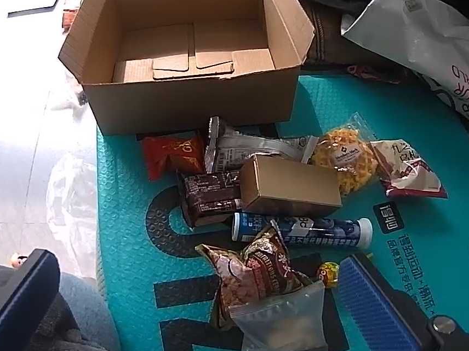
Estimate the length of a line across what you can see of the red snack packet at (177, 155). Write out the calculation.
True span ≈ 6.2 cm
Edges: (145, 159), (203, 152)
Apparent span = sqrt((203 - 145)^2 + (159 - 152)^2) = 58 px
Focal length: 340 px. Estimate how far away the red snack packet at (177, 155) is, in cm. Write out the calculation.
Distance from the camera = focal length * true span / apparent span = 340 * 6.2 / 58 = 36.3 cm
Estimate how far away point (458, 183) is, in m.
0.38
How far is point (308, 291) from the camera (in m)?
0.27
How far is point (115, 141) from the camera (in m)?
0.39
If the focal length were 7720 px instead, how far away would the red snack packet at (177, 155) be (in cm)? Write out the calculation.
Distance from the camera = focal length * true span / apparent span = 7720 * 6.2 / 58 = 825.2 cm
